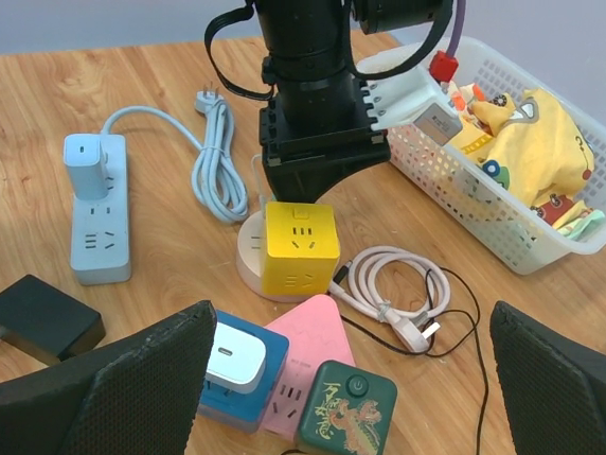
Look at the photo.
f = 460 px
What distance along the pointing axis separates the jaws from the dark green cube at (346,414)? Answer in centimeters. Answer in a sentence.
The dark green cube at (346,414) lies ahead of the gripper tips, along the gripper axis, by 2.8 centimeters.
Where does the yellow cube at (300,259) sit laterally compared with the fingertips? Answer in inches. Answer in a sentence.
Lining my fingers up with the yellow cube at (300,259) takes a sideways move of 2.0 inches to the left.
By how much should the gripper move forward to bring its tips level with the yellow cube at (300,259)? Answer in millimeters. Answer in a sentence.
The remaining forward travel before the fingers are even with the yellow cube at (300,259) is 154 millimeters.
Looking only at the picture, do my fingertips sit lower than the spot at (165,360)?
No.
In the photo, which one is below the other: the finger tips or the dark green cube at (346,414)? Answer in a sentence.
The dark green cube at (346,414) appears below the finger tips in the photo.
